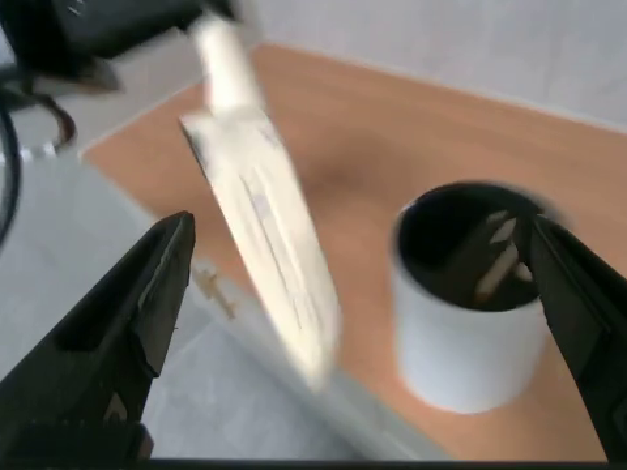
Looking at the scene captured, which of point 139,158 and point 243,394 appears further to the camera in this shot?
point 243,394

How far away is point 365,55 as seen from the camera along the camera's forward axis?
3.271ft

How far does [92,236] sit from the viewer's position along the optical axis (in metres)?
1.12

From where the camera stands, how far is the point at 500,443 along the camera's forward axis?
432 mm

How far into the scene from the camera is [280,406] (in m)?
1.39

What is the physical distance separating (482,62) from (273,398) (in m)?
1.17

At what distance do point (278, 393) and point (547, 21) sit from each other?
4.121ft

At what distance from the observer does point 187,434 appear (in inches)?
54.71

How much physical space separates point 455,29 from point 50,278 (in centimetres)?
111.6

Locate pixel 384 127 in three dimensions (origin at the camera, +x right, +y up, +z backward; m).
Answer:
(0.147, 0.222, -0.866)

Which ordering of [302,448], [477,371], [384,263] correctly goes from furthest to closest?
1. [302,448]
2. [384,263]
3. [477,371]

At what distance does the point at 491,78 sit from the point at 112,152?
882 mm

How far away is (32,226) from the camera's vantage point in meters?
1.02

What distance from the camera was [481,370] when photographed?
380 mm

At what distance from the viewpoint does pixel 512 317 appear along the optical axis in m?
0.34

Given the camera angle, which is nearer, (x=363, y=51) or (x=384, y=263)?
(x=384, y=263)

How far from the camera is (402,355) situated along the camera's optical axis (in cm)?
44.8

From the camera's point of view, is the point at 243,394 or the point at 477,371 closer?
the point at 477,371

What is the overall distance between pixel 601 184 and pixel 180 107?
3.192 ft

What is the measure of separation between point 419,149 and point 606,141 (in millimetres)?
312

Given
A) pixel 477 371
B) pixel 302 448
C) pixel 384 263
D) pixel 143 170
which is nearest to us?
pixel 477 371

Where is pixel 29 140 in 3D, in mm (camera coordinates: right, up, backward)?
(-605, 202, -910)

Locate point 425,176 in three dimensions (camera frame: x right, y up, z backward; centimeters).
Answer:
(19.6, 10.2, -73.7)
